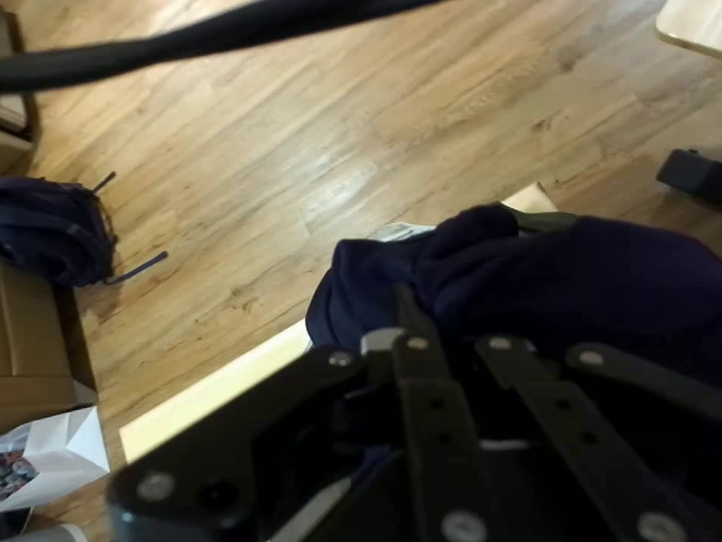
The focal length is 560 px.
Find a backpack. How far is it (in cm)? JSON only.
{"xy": [45, 230], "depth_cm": 181.1}
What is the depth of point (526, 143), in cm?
145.1
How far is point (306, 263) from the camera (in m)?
1.68
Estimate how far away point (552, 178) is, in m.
1.40
